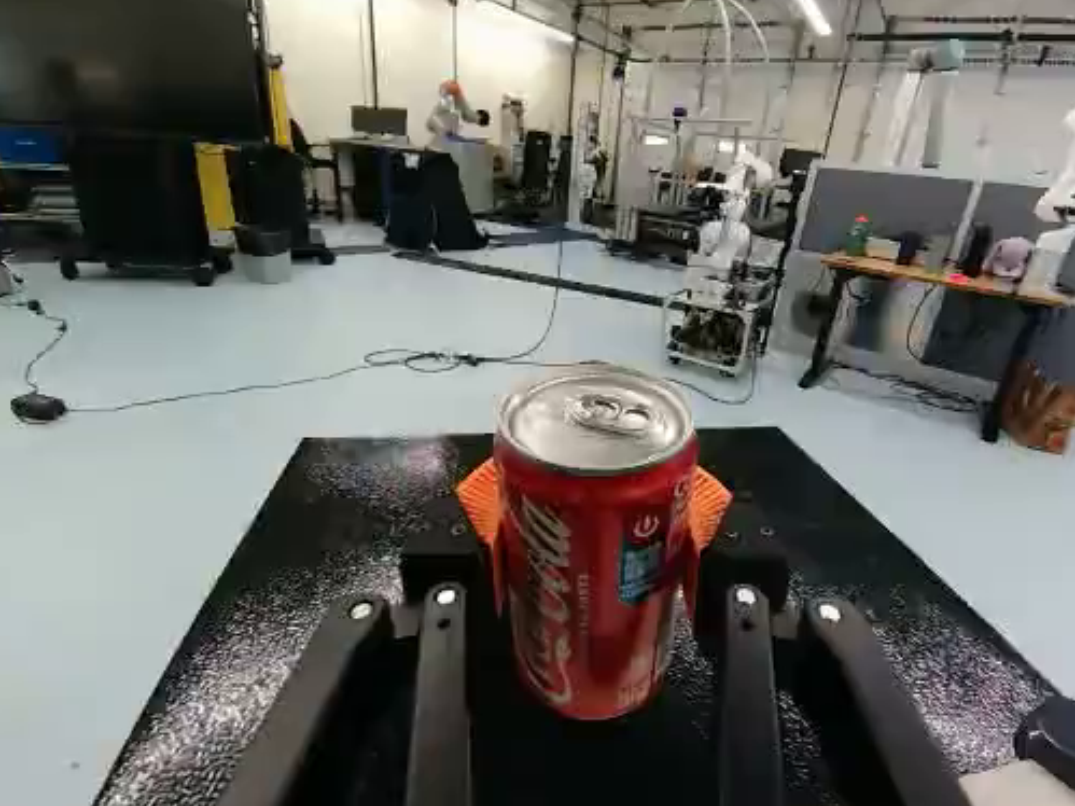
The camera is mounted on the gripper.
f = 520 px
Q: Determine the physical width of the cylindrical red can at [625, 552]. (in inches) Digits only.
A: 2.1
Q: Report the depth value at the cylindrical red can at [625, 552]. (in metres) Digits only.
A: 0.136
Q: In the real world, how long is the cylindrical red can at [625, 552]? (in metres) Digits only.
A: 0.114
